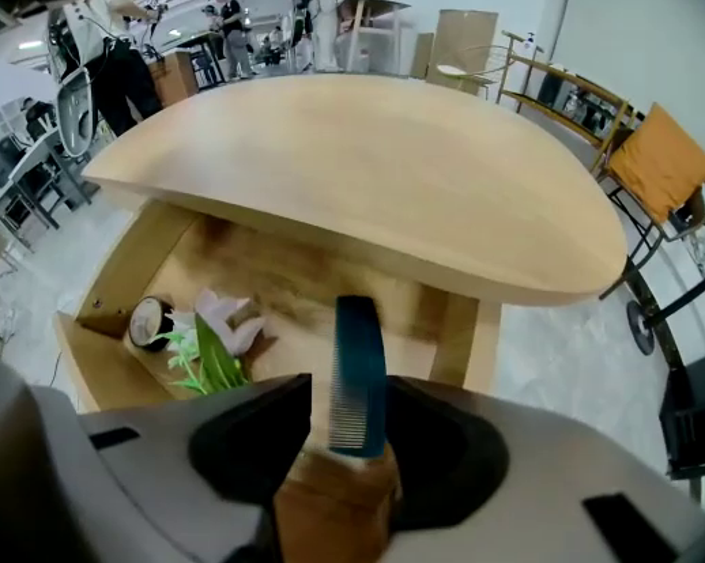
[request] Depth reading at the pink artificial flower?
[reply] approx. 13.1 centimetres
